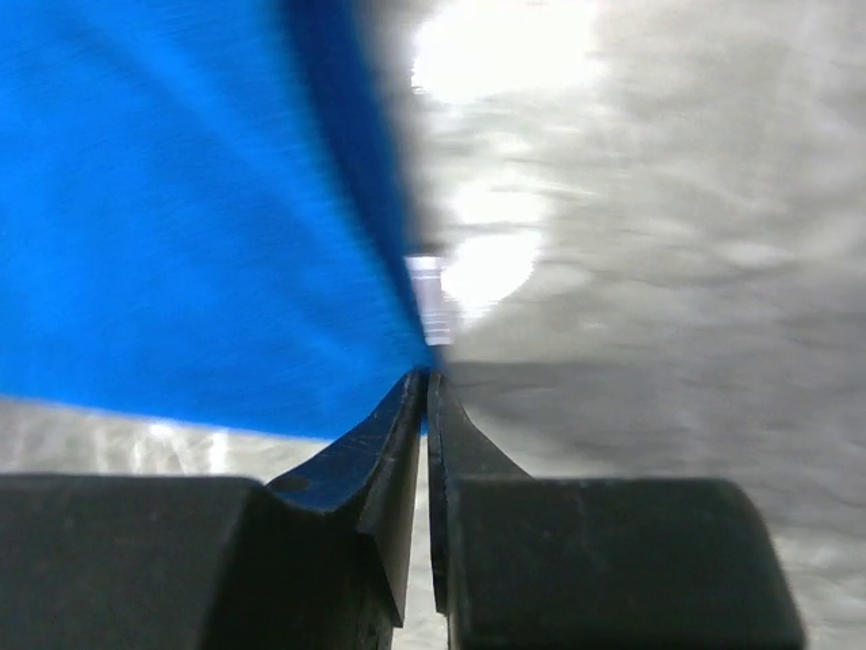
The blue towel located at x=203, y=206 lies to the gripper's left.
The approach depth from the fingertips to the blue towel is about 2.1 inches.
